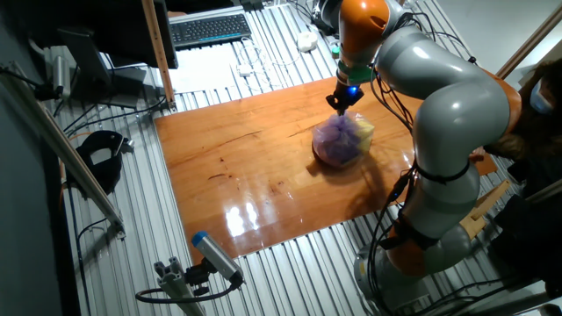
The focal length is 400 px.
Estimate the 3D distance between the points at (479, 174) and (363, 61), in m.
0.434
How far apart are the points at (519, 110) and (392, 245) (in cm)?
41.2
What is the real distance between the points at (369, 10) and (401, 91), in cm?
22.6
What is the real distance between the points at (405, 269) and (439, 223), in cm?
15.5
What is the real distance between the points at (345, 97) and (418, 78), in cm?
40.9
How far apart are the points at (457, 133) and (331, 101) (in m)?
0.565
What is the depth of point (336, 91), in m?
1.248
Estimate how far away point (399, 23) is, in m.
1.026
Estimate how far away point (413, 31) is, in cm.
89.1
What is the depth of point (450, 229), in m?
0.904
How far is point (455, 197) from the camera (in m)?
0.843
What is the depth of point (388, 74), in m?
0.902
